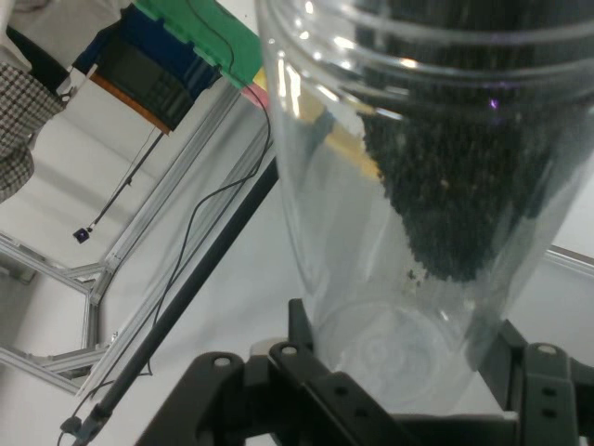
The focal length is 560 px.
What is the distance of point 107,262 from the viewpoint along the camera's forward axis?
120.14 inches

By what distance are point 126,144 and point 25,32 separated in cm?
142.6

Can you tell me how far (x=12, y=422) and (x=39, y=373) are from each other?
26.67 inches

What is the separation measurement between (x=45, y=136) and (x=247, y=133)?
1.223 meters

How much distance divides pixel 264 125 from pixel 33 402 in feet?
5.066

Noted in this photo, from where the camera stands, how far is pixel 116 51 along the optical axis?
2381mm

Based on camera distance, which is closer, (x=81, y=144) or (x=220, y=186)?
(x=220, y=186)

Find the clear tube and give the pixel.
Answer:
(316, 224)

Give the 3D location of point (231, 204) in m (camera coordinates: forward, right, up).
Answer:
(2.179, -0.254, 0.069)

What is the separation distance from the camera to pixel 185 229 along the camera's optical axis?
2.428 meters

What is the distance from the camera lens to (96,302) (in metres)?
2.784

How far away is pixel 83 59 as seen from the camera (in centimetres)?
225.4

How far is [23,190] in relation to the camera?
3.044m

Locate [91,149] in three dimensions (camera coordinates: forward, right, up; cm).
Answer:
(309.2, -112.4, 40.2)

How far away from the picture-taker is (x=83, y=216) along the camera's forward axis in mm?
3127

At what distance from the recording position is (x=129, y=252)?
2.943m

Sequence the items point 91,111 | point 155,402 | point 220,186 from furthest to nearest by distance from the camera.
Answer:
point 91,111
point 220,186
point 155,402

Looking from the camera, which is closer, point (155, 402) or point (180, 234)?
point (155, 402)
